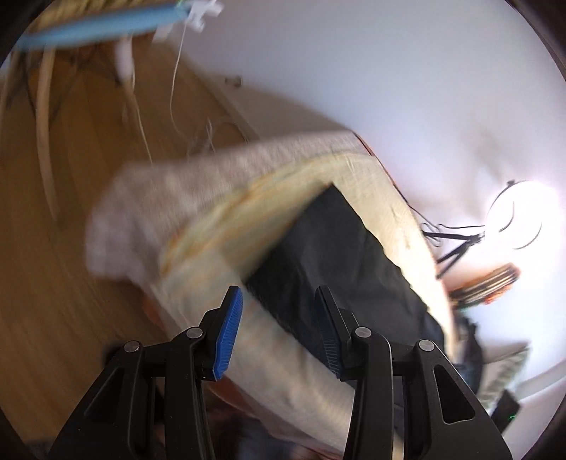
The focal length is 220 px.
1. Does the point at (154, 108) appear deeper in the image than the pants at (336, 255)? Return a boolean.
true
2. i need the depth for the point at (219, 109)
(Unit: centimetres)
approximately 65.8 centimetres
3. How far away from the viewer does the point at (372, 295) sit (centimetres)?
approximately 22.9 centimetres
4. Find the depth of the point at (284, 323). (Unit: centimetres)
approximately 15.4 centimetres
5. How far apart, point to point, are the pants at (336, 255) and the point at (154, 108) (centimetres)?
approximately 66.7 centimetres
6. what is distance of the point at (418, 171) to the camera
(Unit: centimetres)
approximately 48.8 centimetres
